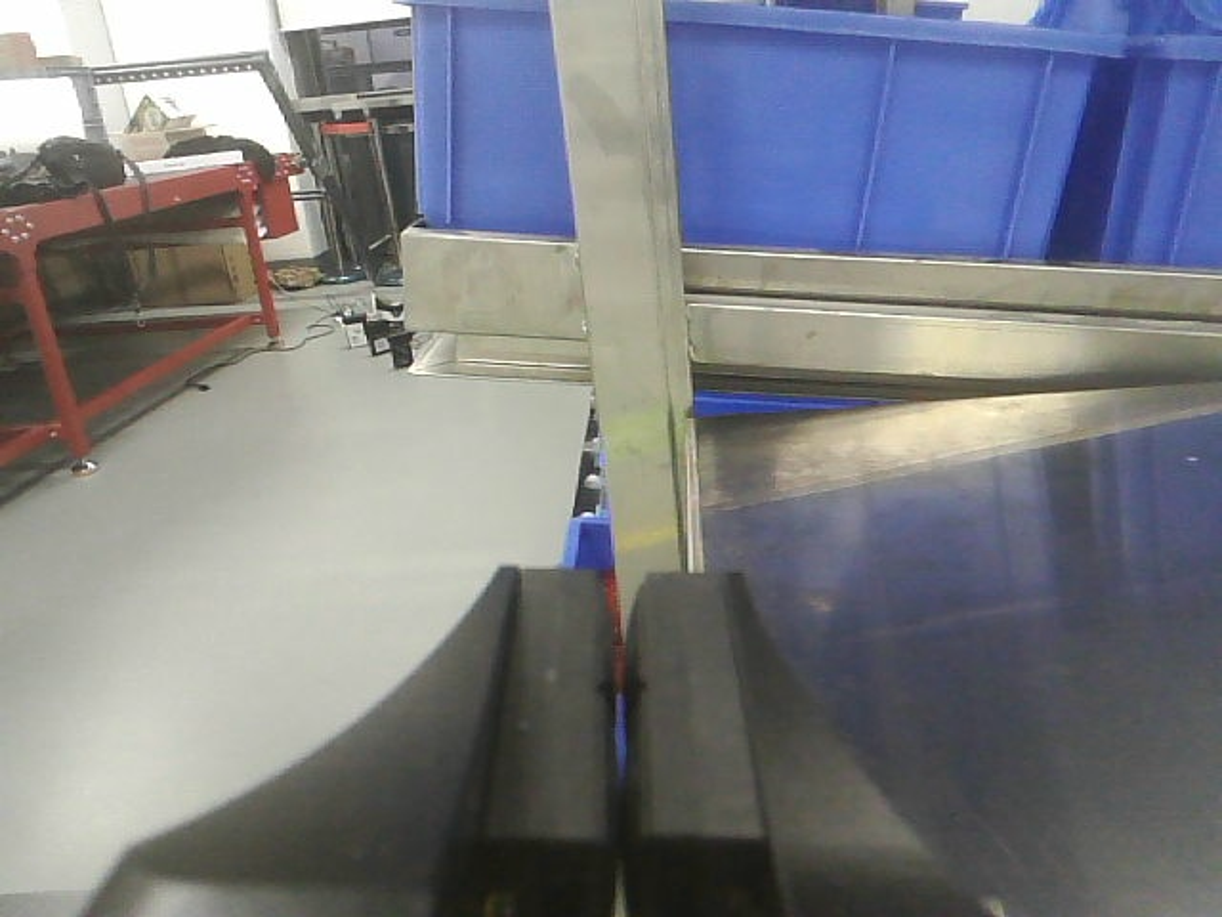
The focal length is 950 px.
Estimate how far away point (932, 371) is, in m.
0.62
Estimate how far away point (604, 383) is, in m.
0.61
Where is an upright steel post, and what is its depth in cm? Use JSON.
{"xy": [632, 289], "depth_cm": 59.2}
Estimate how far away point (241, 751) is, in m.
1.47
